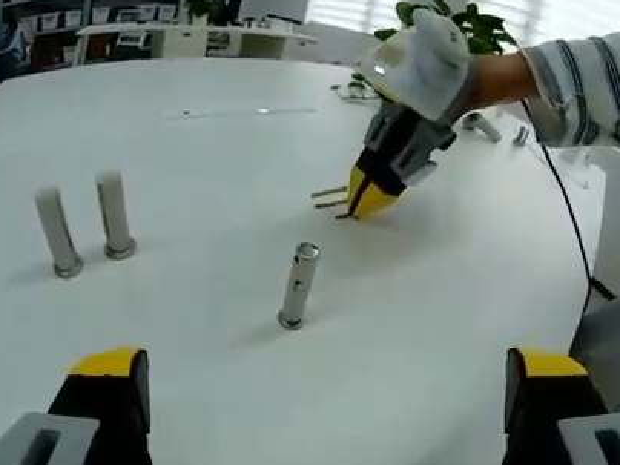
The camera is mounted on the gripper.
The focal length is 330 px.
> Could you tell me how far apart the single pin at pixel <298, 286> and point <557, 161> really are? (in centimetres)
116.5
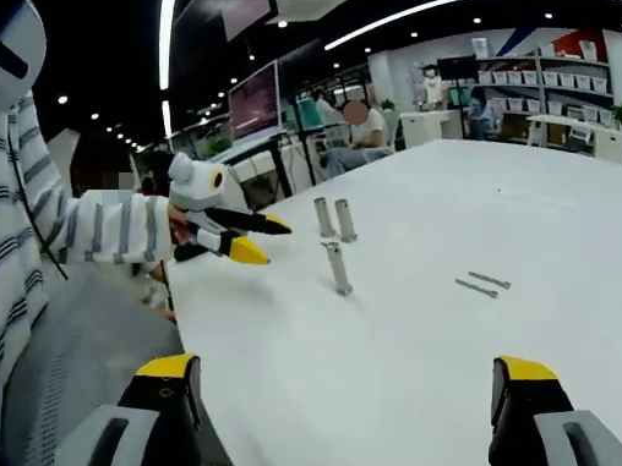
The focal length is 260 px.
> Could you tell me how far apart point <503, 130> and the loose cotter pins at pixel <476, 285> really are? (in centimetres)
515.6
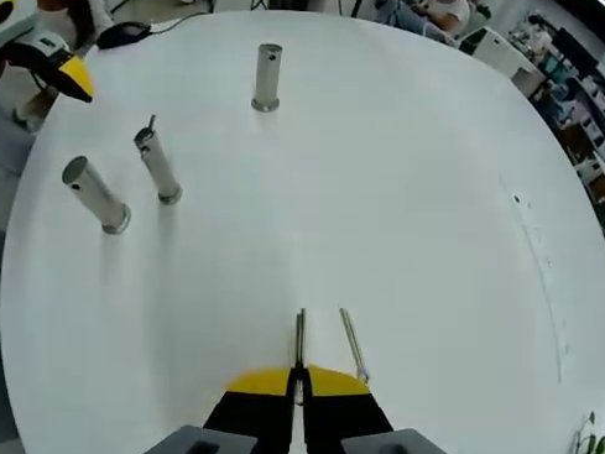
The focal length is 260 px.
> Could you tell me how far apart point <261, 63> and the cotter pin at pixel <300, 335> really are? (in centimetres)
21.1
